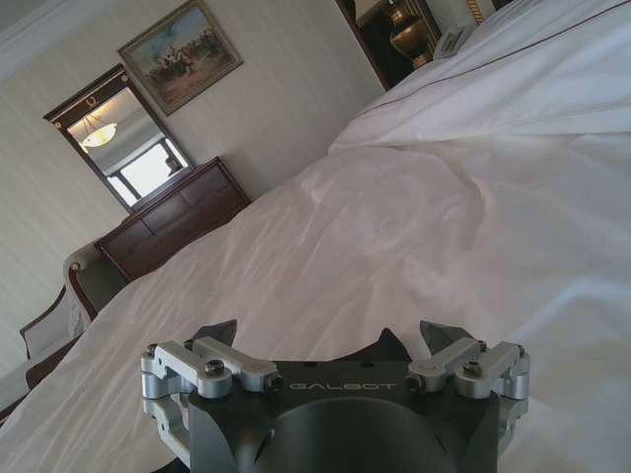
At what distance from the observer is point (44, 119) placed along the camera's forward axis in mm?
2982

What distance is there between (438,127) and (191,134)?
2870mm

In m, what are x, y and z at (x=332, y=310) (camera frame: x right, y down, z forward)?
(0.025, 0.083, 0.449)

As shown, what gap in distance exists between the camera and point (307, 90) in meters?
3.325

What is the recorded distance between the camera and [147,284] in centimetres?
134.6

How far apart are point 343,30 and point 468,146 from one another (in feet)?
10.007

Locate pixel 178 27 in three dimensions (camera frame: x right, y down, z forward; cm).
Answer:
(-105.0, -169.4, 304.6)

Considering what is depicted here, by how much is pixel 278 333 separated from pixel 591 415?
326mm

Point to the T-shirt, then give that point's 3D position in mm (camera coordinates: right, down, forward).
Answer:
(386,345), at (65, 91, 331)

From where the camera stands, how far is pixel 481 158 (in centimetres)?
60.5

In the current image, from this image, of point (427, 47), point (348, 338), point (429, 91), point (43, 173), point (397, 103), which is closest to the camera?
point (348, 338)

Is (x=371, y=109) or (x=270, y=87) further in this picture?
(x=270, y=87)

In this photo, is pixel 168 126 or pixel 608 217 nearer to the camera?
pixel 608 217

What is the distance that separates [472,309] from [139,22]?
353.7 cm

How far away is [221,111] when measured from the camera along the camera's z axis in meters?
3.249

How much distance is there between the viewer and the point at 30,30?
286.7cm

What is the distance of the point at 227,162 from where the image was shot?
131.73 inches

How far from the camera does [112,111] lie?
10.110 feet
